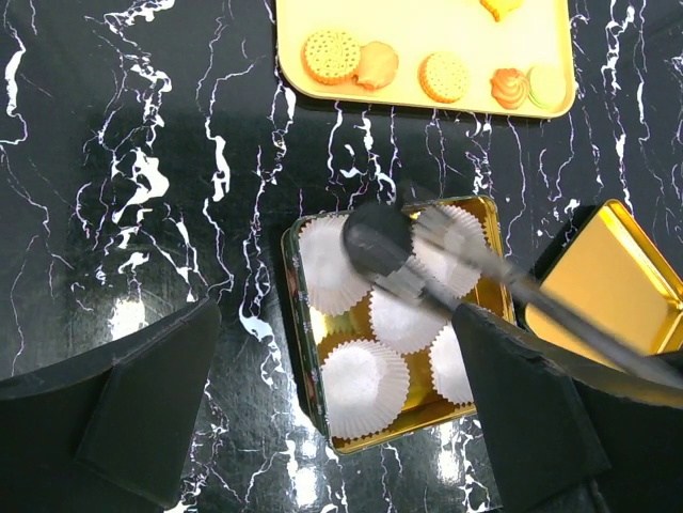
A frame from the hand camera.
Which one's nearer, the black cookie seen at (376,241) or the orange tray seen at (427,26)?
It's the black cookie.

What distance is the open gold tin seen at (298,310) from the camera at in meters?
Somewhere near 0.31 m.

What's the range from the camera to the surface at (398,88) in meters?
I'd say 0.38 m.

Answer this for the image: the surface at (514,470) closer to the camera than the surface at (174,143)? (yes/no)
Yes.

